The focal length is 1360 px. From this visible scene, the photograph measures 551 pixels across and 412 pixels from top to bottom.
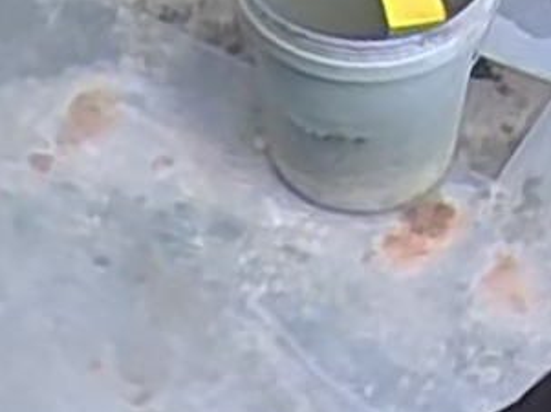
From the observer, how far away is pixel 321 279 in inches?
66.13

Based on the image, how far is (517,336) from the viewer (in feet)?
5.375

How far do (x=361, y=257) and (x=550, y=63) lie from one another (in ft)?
3.589

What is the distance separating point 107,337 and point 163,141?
0.283m

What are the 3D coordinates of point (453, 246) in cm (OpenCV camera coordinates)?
(22.1, 5.0, 169.0)

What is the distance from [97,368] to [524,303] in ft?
1.710

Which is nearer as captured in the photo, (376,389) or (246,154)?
(376,389)

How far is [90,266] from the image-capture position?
5.569 feet

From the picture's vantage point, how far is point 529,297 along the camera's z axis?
1662 millimetres

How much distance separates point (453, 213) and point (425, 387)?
0.237 meters

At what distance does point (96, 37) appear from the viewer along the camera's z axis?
1877mm

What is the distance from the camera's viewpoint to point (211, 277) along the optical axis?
168.1 cm

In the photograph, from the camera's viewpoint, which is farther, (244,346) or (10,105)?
(10,105)

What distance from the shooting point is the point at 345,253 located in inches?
66.93

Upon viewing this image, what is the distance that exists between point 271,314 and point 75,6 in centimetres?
55.0

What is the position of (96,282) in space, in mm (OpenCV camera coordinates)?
(-222, 95, 1687)

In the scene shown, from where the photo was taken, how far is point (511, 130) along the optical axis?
1.815m

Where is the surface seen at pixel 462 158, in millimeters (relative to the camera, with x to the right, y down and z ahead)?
(241, -61, 1756)

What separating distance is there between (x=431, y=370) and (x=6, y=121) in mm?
652

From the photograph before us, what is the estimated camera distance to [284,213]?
1730 millimetres
